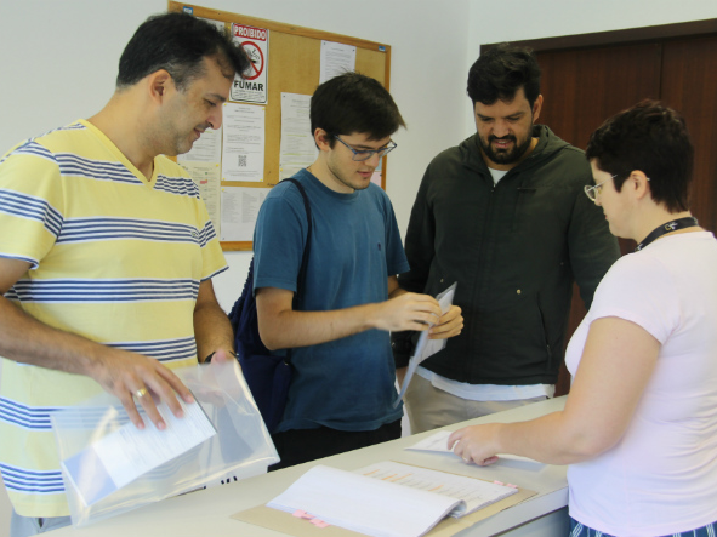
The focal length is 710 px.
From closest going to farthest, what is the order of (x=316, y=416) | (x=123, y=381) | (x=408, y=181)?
(x=123, y=381)
(x=316, y=416)
(x=408, y=181)

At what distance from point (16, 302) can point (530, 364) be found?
4.52 ft

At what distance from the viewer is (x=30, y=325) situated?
3.76 ft

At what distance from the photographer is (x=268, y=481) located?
138cm

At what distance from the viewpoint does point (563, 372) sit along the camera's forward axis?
376 cm

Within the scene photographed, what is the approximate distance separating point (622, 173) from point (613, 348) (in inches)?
13.8

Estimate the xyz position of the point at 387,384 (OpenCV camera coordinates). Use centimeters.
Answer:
(8, 31, 189)

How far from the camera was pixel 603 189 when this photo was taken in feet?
4.42

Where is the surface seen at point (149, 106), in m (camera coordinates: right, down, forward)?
(-0.41, -0.32, 1.40)

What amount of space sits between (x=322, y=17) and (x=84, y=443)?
265 centimetres

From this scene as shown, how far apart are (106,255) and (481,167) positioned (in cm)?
122

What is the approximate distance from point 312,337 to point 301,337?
0.03 meters

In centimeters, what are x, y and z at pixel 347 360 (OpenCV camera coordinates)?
(-3, 23, 181)

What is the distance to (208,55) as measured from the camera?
4.74 ft

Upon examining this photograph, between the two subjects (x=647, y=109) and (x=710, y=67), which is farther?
(x=710, y=67)

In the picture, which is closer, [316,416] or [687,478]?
[687,478]

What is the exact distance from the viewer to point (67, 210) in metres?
1.25

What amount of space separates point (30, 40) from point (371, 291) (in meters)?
1.60

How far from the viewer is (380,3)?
11.7 feet

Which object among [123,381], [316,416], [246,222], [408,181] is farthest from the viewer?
[408,181]

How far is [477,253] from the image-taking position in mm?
2114

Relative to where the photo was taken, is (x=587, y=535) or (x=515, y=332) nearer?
(x=587, y=535)

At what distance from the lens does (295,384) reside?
1.78 m
